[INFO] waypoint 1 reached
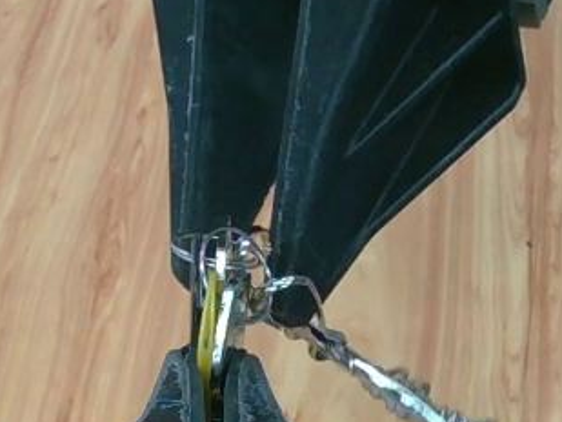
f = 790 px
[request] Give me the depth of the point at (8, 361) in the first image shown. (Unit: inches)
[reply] 22.2 inches
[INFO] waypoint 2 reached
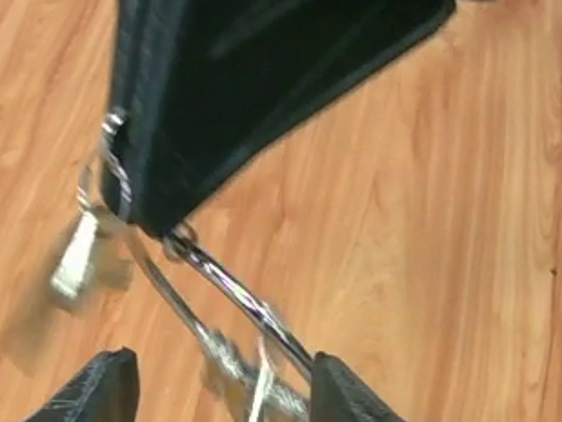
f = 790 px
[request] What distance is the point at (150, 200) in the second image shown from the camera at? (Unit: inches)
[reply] 6.0 inches
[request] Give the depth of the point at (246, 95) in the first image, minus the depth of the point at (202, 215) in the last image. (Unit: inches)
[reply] -15.6 inches
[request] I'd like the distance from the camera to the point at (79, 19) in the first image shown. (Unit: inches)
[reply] 28.6 inches
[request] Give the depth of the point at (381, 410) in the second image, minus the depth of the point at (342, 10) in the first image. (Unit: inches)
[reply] -1.3 inches
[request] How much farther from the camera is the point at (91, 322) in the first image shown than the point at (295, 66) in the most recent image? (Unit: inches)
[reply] 15.7 inches
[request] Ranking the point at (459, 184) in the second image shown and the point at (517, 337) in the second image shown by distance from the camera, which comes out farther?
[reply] the point at (459, 184) in the second image shown
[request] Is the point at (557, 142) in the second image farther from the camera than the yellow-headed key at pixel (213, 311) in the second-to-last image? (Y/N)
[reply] Y
